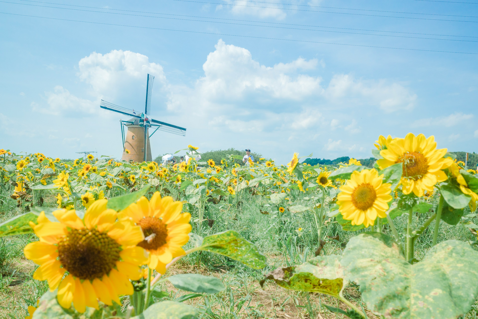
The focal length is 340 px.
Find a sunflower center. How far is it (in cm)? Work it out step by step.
Pixel: (88, 253)
Edge pixels: (58, 250), (119, 256)
Apparent size = sqrt((119 - 58)^2 + (256 - 250)^2) = 61 px
Actual size ≈ 7.0 cm
Distance = focal length * actual size / apparent size = 340 * 7.0 / 61 = 39.0 cm
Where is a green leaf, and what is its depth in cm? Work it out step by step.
Pixel: (312, 276)
Edge pixels: (260, 281), (343, 275)
Apparent size = sqrt((343 - 260)^2 + (281 - 275)^2) = 83 px
Actual size ≈ 15.1 cm
Distance = focal length * actual size / apparent size = 340 * 15.1 / 83 = 61.9 cm
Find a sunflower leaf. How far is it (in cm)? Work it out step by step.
Pixel: (234, 248)
Edge pixels: (204, 237), (265, 260)
Apparent size = sqrt((265 - 204)^2 + (260 - 237)^2) = 65 px
Actual size ≈ 10.1 cm
Distance = focal length * actual size / apparent size = 340 * 10.1 / 65 = 52.8 cm
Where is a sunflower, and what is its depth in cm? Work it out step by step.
Pixel: (87, 256)
Edge pixels: (25, 247), (145, 262)
Apparent size = sqrt((145 - 25)^2 + (262 - 247)^2) = 121 px
Actual size ≈ 14.0 cm
Distance = focal length * actual size / apparent size = 340 * 14.0 / 121 = 39.3 cm
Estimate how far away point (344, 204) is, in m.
0.64
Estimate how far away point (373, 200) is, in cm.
59.4
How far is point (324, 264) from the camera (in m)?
0.65
